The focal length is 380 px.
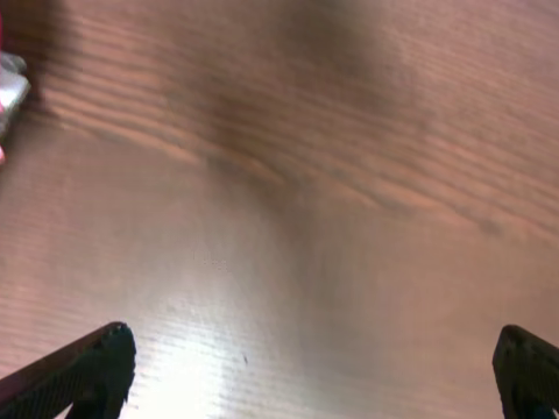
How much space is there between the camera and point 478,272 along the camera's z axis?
0.29 meters

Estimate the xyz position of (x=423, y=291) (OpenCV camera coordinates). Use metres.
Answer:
(0.113, 0.064, 0.288)

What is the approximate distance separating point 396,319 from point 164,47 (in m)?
0.27

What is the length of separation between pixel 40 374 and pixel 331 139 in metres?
0.24

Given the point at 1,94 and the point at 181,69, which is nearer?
the point at 1,94

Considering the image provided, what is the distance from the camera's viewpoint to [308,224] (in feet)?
0.93

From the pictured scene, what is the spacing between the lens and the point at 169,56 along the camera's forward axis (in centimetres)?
27.8

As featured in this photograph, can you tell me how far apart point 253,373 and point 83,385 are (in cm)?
20.9

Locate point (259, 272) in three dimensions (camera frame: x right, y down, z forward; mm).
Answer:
(-14, 46, 278)

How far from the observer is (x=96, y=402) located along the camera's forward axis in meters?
0.09

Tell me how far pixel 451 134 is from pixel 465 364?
0.19 metres

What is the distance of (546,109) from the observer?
30.3 centimetres

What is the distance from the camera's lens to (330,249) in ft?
0.93

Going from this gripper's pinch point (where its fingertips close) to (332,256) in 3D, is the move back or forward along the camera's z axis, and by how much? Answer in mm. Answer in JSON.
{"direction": "forward", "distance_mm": 188}

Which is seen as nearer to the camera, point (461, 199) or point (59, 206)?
point (59, 206)

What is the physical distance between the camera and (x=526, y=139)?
0.30 m

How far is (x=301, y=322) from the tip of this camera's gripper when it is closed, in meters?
0.19

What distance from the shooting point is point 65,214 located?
0.27 m

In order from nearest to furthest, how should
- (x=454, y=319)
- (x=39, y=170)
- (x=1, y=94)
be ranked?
1. (x=1, y=94)
2. (x=39, y=170)
3. (x=454, y=319)

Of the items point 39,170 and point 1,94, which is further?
point 39,170

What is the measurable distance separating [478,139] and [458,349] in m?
0.17

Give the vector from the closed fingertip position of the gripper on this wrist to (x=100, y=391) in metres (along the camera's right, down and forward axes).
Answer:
(-0.048, 0.008, -0.005)

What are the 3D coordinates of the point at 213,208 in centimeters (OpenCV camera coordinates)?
(-4.6, 0.0, 27.7)

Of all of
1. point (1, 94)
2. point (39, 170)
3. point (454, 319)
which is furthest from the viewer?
point (454, 319)

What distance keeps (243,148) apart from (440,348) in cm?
21.8

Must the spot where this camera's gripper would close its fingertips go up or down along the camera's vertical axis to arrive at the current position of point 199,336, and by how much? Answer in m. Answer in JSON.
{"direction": "down", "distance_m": 0.056}

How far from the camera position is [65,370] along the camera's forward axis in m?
0.08
